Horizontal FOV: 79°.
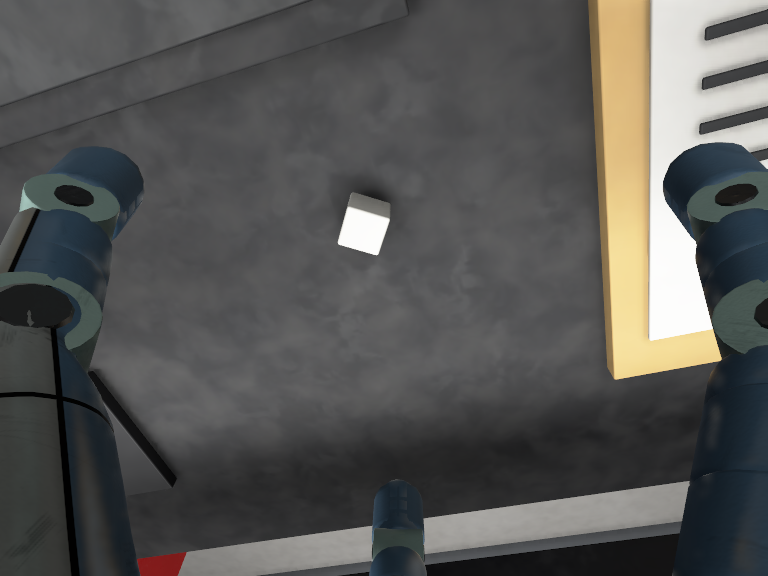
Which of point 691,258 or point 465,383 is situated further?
point 465,383

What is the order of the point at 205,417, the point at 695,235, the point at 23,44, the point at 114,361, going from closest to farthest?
the point at 695,235 → the point at 23,44 → the point at 114,361 → the point at 205,417

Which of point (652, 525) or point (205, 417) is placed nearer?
point (205, 417)

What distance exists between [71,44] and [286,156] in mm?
154

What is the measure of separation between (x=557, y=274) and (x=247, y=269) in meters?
0.28

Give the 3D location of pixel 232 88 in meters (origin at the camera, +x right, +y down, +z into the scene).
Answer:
(-0.112, -0.147, 0.345)

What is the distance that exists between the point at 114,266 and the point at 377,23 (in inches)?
12.21

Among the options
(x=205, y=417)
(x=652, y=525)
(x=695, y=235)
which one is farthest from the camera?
(x=652, y=525)

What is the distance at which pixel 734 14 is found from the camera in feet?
0.95

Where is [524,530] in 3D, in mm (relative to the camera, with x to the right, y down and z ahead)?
(587, 1013, 1957)

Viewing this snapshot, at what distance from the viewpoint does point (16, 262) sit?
0.07 meters

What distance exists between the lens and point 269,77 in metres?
0.34

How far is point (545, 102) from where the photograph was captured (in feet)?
1.13

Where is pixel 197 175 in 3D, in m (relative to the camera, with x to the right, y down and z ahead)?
(-0.151, -0.091, 0.380)

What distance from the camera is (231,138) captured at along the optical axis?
0.36m

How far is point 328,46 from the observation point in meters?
0.33

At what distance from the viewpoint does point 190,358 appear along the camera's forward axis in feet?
1.58

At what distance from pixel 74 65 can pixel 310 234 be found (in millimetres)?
200

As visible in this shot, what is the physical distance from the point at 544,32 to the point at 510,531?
81.70 inches

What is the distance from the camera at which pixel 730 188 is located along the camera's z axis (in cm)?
9.0

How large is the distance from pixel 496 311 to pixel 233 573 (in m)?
2.34

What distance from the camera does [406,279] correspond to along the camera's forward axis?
0.42 meters
